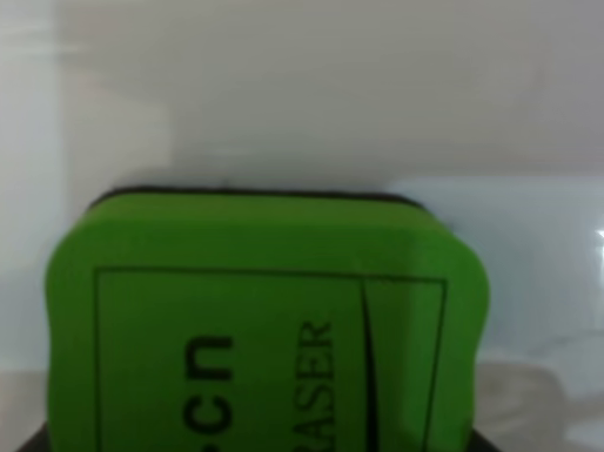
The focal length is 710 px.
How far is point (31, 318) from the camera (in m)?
0.119
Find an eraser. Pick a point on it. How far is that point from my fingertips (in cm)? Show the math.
Where the fingertips would meet: pixel (245, 449), depth ~ 12.0 cm
Eraser: pixel (263, 388), depth ~ 9.4 cm
Forward = object depth - fingertip depth = 9.4 - 12.0 = -2.6 cm
Right of the fingertips ~ 0.2 cm
Down from the fingertips ~ -1.5 cm
Straight-line distance = sqrt(forward**2 + right**2 + down**2) = sqrt((-2.6)**2 + 0.2**2 + (-1.5)**2) = 3.0 cm
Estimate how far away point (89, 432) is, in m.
0.095
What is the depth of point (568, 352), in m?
0.122
